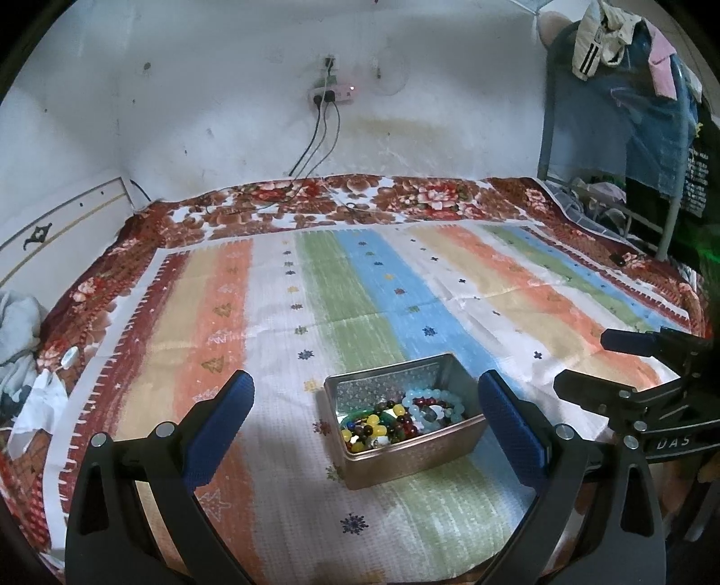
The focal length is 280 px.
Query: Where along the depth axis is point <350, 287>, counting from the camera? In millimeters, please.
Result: Roughly 527mm.
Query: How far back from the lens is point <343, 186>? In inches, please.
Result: I'd estimate 41.6in.
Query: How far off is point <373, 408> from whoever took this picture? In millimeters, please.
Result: Maybe 296mm.
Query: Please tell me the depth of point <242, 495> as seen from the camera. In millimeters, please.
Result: 190mm from the camera.
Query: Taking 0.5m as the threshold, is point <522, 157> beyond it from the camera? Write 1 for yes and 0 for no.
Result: 1
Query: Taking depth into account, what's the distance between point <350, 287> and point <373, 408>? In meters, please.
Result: Just about 0.275m.
